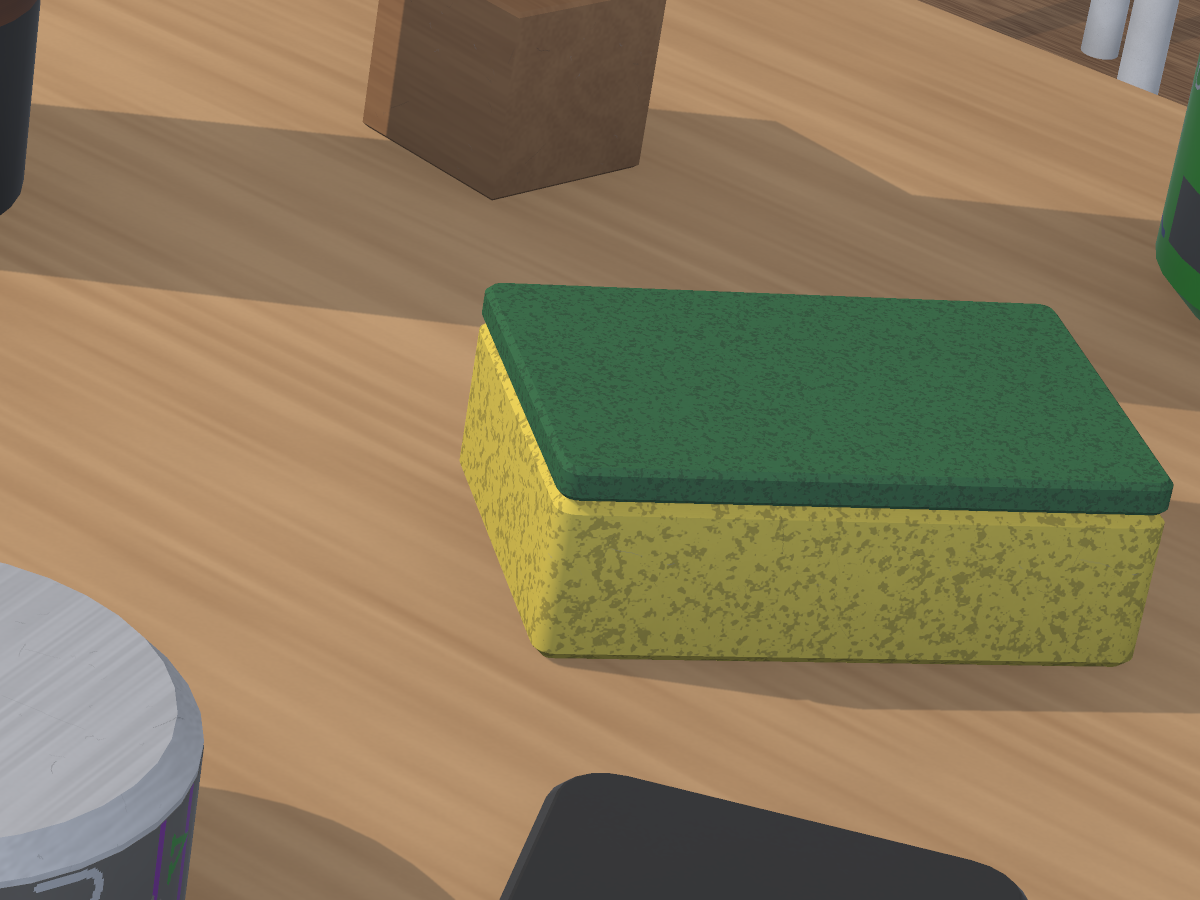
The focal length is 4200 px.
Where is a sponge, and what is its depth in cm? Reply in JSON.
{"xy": [807, 479], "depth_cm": 66.1}
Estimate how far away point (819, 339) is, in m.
0.71
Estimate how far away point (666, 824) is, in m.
0.61
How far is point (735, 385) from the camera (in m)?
0.69
